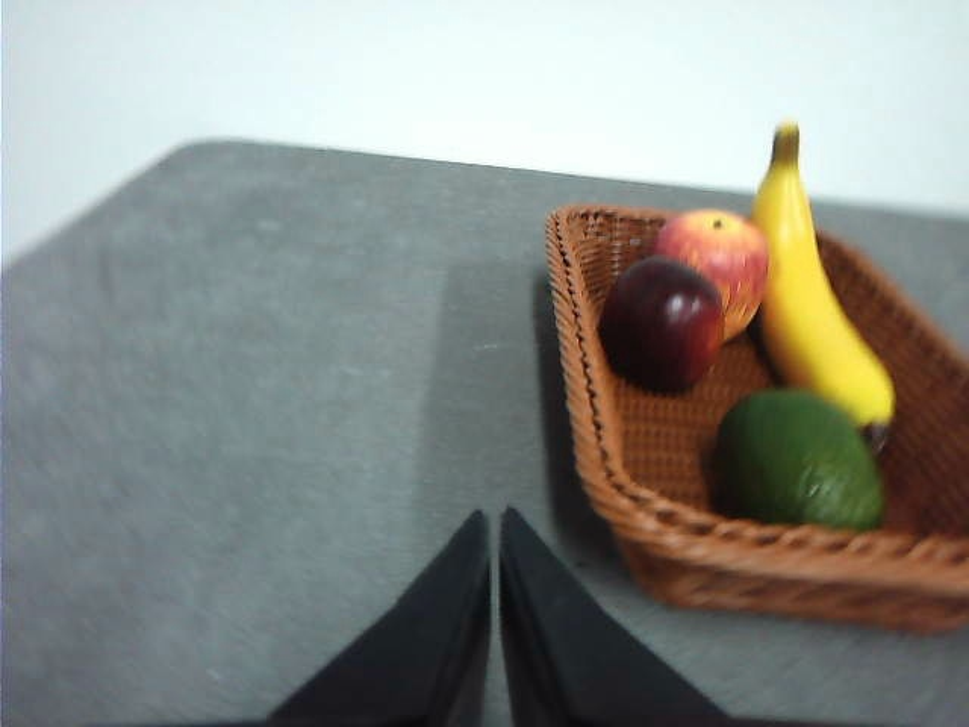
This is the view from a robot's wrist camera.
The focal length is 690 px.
Suppose the picture is shown in a mirror. Does the banana at (819, 352) then appear on the left? Answer: yes
Which side of centre, left or right, is the only one the part of the brown wicker basket at (897, 576) is present in? Answer: right
To push the banana at (819, 352) off the nearer of the photo's left and right edges, which side of it do I poke, right or left? Answer: left
